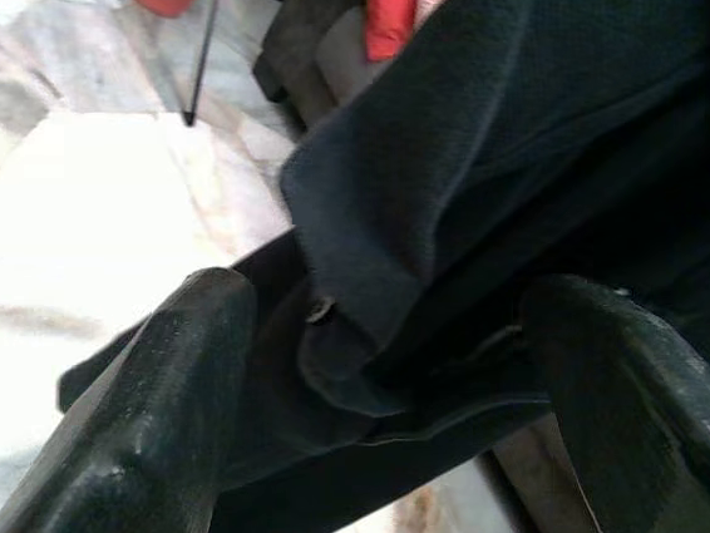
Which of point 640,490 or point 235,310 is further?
point 235,310

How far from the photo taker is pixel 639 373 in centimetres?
6.5

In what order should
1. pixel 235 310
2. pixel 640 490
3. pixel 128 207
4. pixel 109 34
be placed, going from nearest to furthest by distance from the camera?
pixel 640 490 → pixel 235 310 → pixel 128 207 → pixel 109 34

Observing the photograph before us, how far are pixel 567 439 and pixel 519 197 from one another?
0.044 metres

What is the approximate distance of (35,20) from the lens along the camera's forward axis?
92.2 centimetres

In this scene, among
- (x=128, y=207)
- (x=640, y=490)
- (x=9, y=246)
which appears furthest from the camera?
(x=128, y=207)

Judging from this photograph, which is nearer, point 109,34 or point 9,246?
point 9,246

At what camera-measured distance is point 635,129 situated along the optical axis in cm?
9.0

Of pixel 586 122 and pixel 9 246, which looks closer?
pixel 586 122

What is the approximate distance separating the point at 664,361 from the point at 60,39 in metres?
1.141

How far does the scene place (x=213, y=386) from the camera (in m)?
0.072

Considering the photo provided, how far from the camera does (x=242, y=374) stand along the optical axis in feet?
0.292

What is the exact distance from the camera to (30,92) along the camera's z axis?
84.7 cm

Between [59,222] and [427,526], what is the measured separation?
851 mm

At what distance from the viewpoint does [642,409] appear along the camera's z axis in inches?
2.49

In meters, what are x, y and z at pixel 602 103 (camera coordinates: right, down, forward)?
(0.042, -0.028, 0.085)

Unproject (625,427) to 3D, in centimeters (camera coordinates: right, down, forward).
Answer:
(3.6, 2.1, 6.7)

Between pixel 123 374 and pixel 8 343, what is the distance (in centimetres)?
72.3

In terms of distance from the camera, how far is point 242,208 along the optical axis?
3.525 feet

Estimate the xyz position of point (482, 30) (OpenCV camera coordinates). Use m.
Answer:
(0.019, -0.036, 0.076)

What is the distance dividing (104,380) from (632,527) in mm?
69

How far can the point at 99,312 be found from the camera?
752mm

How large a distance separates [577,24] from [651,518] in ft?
0.232
